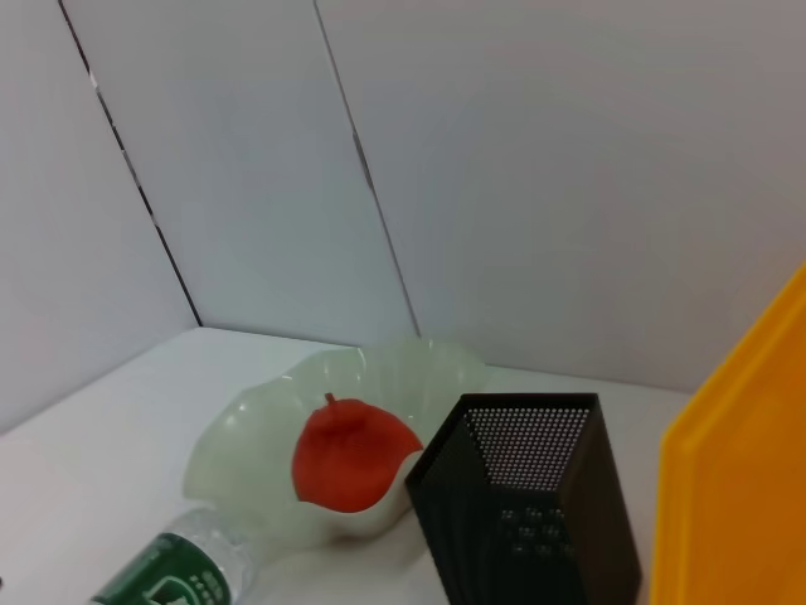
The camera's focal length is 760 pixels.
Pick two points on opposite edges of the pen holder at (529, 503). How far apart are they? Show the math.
Physical size ≈ 10.4 cm
Edge pixels: (411, 499), (624, 499)
Size in the image = 624 − 411 = 213 px
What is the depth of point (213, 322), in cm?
96.0
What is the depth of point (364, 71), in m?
0.585
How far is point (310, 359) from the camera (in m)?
0.624
